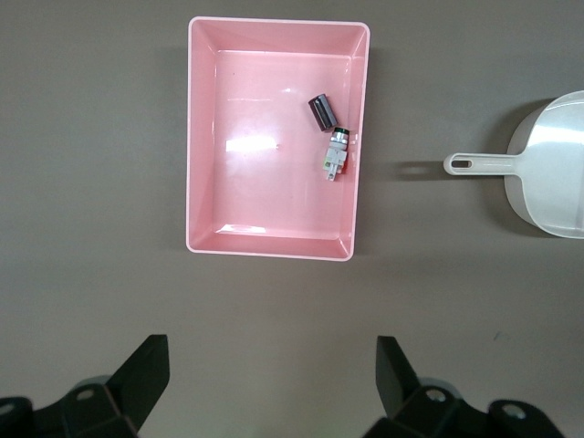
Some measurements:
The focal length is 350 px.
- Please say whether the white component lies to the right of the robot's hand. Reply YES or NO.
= YES
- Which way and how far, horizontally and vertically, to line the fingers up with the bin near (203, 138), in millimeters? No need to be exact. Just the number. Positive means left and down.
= [+132, -159]
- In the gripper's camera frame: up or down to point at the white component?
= up
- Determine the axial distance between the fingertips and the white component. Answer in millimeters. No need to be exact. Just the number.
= 409
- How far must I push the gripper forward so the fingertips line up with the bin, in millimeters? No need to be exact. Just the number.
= 394
